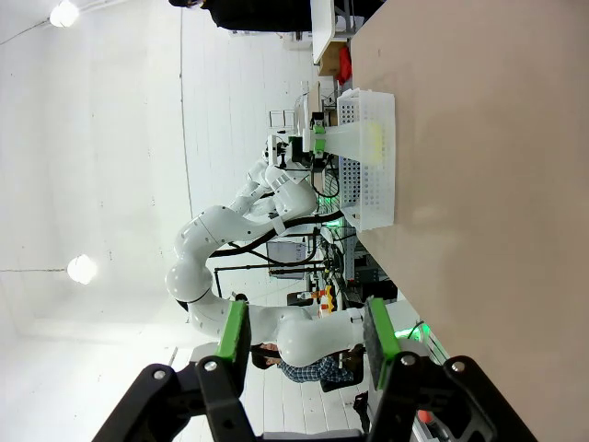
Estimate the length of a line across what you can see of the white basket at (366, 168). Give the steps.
Real size ≈ 28.2 cm
Opposite edges: (361, 90), (361, 230)
Size in the image = 230 - 90 = 140 px
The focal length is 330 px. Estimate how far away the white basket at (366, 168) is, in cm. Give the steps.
Depth = focal length · real size / size in the image = 330 · 28.2 / 140 = 66.5 cm
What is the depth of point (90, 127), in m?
3.672
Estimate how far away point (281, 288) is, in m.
4.272
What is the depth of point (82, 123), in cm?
362.9
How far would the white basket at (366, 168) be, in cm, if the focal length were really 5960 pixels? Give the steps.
Depth = focal length · real size / size in the image = 5960 · 28.2 / 140 = 1200.5 cm
